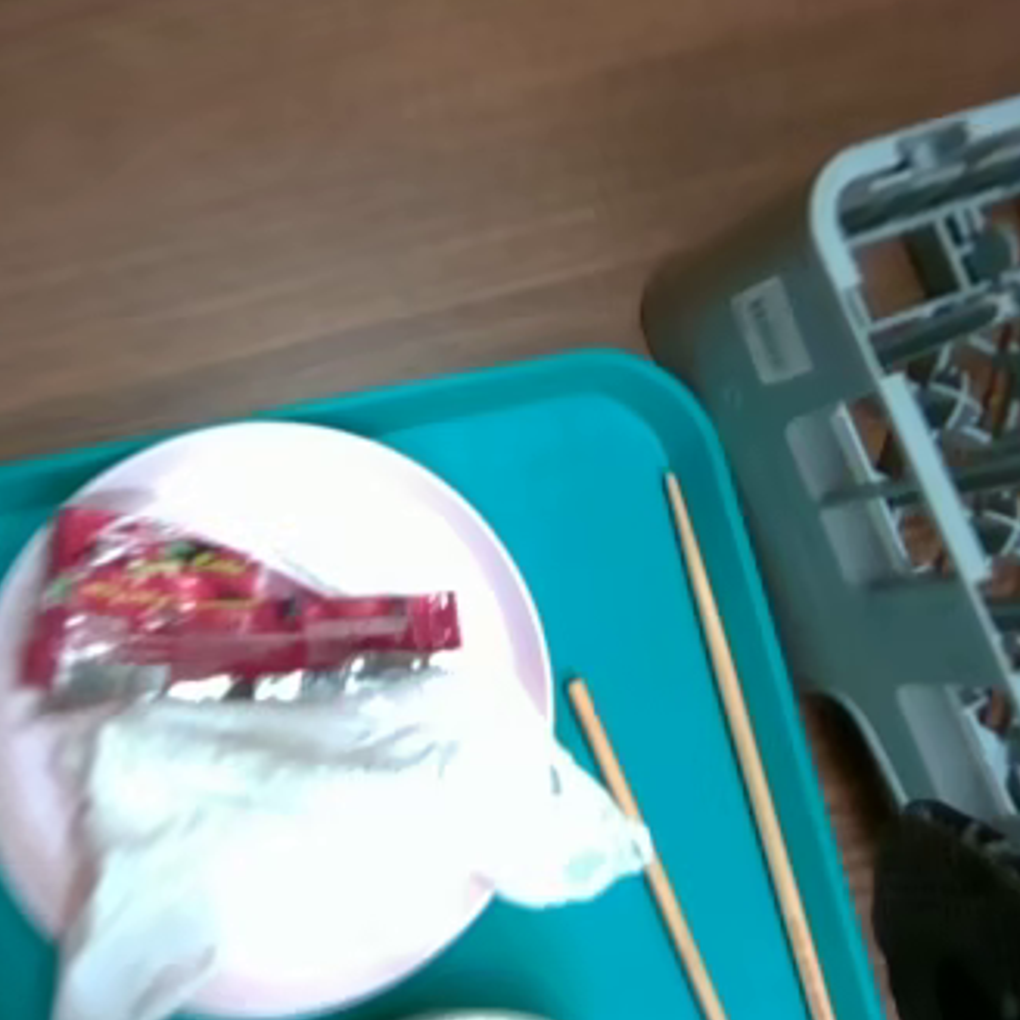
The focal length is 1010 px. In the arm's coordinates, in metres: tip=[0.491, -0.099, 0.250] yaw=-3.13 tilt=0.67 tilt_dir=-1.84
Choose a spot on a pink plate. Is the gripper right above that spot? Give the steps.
Pink plate: at (293, 492)
Going straight down, the gripper lands at: (236, 723)
Gap right in the picture ~ 0.018 m
Gap up in the picture ~ 0.074 m
Picture right, in the arm's axes = (cos(yaw), sin(yaw)) = (cos(-3.13), sin(-3.13)) = (-1.000, -0.012)
Picture up, in the arm's axes = (-sin(yaw), cos(yaw)) = (0.012, -1.000)
Move = gap right * picture right + gap up * picture up = 0.018 * (-1.000, -0.012) + 0.074 * (0.012, -1.000) = (-0.017, -0.074) m
Target = tip + move = (0.491, -0.099) + (-0.017, -0.074) = (0.474, -0.173) m
Distance to move = sqrt((-0.017)**2 + (-0.074)**2) = 0.076 m
Lined up (within 0.02 m)? 0.076 >= 0.02, so no
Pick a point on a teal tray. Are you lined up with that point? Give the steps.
Teal tray: at (551, 433)
Going straight down, the gripper lands at: (236, 723)
Gap right in the picture ~ 0.115 m
Gap up in the picture ~ 0.104 m
Picture right, in the arm's axes = (cos(yaw), sin(yaw)) = (cos(-3.13), sin(-3.13)) = (-1.000, -0.012)
Picture up, in the arm's axes = (-sin(yaw), cos(yaw)) = (0.012, -1.000)
Move = gap right * picture right + gap up * picture up = 0.115 * (-1.000, -0.012) + 0.104 * (0.012, -1.000) = (-0.114, -0.105) m
Target = tip + move = (0.491, -0.099) + (-0.114, -0.105) = (0.377, -0.204) m
Distance to move = sqrt((-0.114)**2 + (-0.105)**2) = 0.155 m
Lined up (within 0.02 m)? 0.155 >= 0.02, so no
